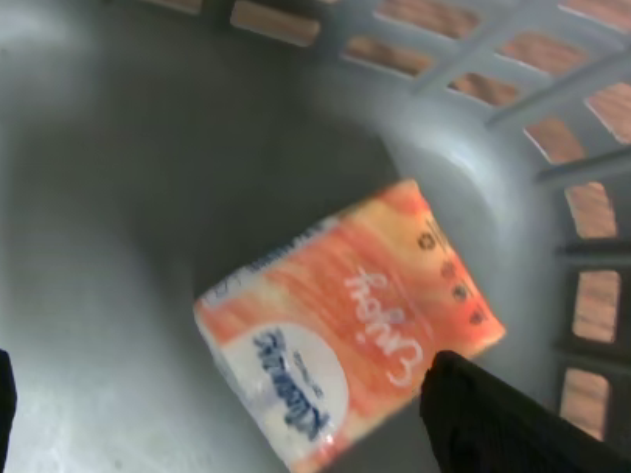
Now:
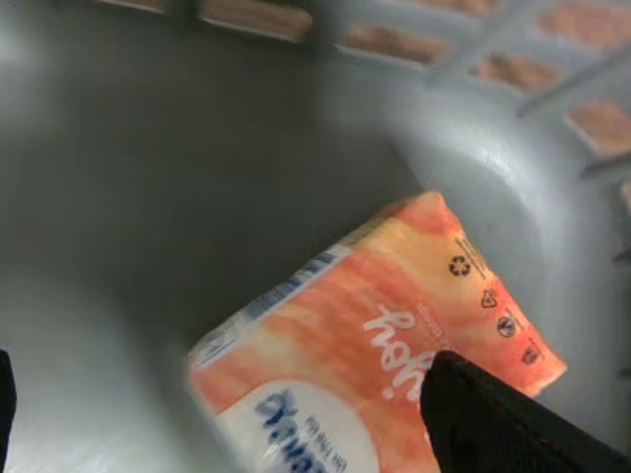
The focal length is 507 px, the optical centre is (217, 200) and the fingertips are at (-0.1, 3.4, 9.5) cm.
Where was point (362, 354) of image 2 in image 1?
[342, 305]
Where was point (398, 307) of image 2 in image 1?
[374, 270]
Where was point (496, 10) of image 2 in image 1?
[472, 35]
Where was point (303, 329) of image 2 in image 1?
[296, 281]
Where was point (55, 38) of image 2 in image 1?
[105, 27]
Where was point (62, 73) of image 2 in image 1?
[108, 58]
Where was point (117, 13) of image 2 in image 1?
[159, 11]
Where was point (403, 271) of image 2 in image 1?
[380, 241]
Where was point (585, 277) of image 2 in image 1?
[529, 262]
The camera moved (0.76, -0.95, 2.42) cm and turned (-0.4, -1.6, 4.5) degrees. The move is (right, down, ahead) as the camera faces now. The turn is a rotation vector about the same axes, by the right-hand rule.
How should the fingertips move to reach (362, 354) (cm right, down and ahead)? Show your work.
In image 1: (342, 305)
Lens distortion: small
Without the rotation = (342, 305) rotated by (0.4, 1.6, -4.5) degrees = (365, 291)
Shift in y = 291 - 354 = -63 px
Pixels from centre = 291 - 200 = 91 px
Depth = (focal length × move down - pixels from centre × move ahead) / shift = (507 × (-0.95) - 91 × 2.42) / (-63) = (-481.65 - 220.22) / (-63) = -701.87 / (-63) = 11.1 cm
Right of the camera = (x - centre x) × depth / focal length = (362 - 217) × 11.1 / 507 = 3.2 cm
Down from the camera = (y - centre y) × depth / focal length = (354 - 200) × 11.1 / 507 = 3.4 cm
From the fingertips = (right, down, depth) - fingertips = (3.2, 3.4, 11.1) - (-0.1, 3.4, 9.5) = (3.3, 0.0, 1.6) cm
Between the fingers? maybe
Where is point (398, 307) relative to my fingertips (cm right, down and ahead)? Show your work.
In image 1: (374, 270)
Lens distortion: small
Without the rotation = (374, 270) rotated by (0.4, 1.6, -4.5) degrees = (394, 254)
Shift in y = 254 - 307 = -53 px
Pixels from centre = 254 - 200 = 54 px
Depth = (focal length × move down - pixels from centre × move ahead) / shift = (507 × (-0.95) - 54 × 2.42) / (-53) = (-481.65 - 130.68) / (-53) = -612.33 / (-53) = 11.6 cm
Right of the camera = (x - centre x) × depth / focal length = (398 - 217) × 11.6 / 507 = 4.1 cm
Down from the camera = (y - centre y) × depth / focal length = (307 - 200) × 11.6 / 507 = 2.4 cm
From the fingertips = (right, down, depth) - fingertips = (4.1, 2.4, 11.6) - (-0.1, 3.4, 9.5) = (4.2, -1.0, 2.1) cm
Between the fingers? no
